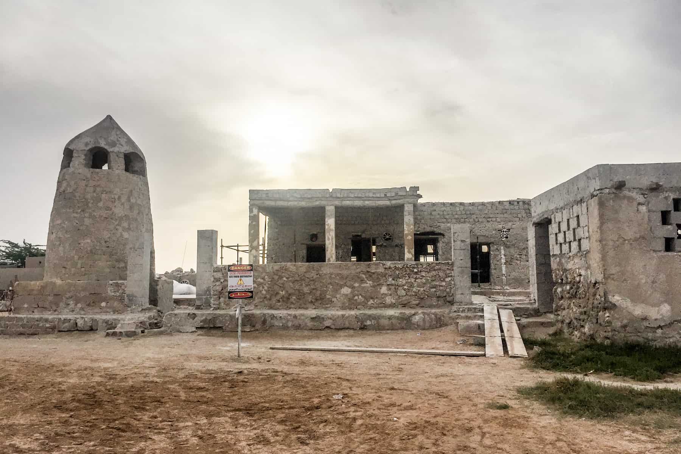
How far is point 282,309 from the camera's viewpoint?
12102mm

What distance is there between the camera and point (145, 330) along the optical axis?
1153 centimetres

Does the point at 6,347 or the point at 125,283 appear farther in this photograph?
the point at 125,283

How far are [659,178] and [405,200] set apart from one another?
12.2 m

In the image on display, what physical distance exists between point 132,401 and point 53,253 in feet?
33.7

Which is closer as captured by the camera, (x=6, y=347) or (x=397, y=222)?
(x=6, y=347)

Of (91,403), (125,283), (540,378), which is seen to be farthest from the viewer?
(125,283)

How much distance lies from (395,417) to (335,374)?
2.12m

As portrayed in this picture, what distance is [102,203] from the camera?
13.7 m

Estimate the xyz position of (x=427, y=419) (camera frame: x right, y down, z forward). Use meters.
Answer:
(0.84, 1.87, 4.46)

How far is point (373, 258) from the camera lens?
22094mm

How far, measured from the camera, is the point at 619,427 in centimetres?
417

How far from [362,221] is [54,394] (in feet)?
54.9

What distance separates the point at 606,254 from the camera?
7.40m

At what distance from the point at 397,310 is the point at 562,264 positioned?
13.6 feet

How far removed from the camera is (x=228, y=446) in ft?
12.5

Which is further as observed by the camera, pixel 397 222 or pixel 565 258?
pixel 397 222

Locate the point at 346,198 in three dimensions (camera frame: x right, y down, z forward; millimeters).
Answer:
(251, -1224, 19688)

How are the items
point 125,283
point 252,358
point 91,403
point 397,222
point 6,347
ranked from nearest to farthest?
point 91,403
point 252,358
point 6,347
point 125,283
point 397,222

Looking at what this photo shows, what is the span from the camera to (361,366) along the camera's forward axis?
23.5 feet

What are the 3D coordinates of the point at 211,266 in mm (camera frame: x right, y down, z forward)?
(-3793, 1164, 13523)

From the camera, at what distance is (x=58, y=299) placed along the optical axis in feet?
42.3

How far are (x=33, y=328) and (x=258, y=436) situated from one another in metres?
11.1
